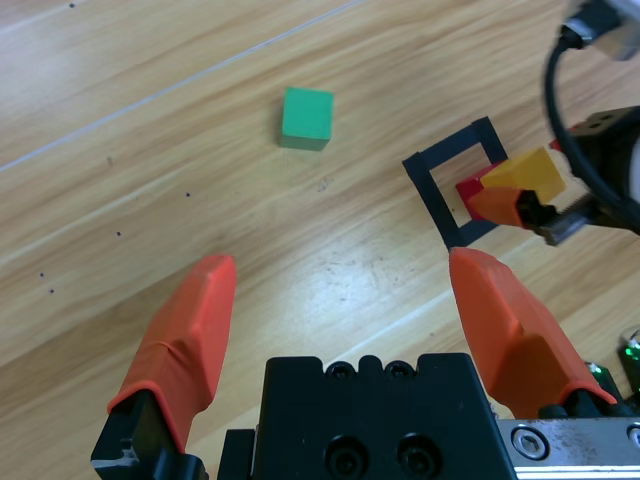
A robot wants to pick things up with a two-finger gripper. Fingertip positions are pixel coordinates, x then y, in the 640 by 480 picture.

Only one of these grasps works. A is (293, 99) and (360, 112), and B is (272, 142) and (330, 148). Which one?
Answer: B

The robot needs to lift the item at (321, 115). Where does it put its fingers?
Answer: [[269, 120], [337, 129]]

